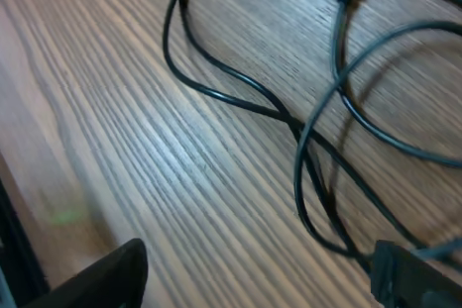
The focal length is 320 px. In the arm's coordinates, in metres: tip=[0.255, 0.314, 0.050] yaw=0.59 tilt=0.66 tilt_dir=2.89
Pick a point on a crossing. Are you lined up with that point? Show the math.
Crossing: pixel (302, 138)
Going straight down, the gripper lands at: (324, 218)
Offset right in the image ≈ -0.006 m
Offset up in the image ≈ 0.036 m
Image right, in the arm's axes = (cos(yaw), sin(yaw)) = (cos(0.59), sin(0.59)) = (0.831, 0.556)
Image up, in the arm's axes = (-sin(yaw), cos(yaw)) = (-0.556, 0.831)
Move = offset right × image right + offset up × image up = -0.006 × (0.831, 0.556) + 0.036 × (-0.556, 0.831) = (-0.025, 0.027) m
New position = tip + move = (0.255, 0.314) + (-0.025, 0.027) = (0.230, 0.341) m
Length of the move = √((-0.025)² + 0.027²) = 0.037 m
Lined up (within 0.02 m)? 0.037 ≥ 0.02, so no
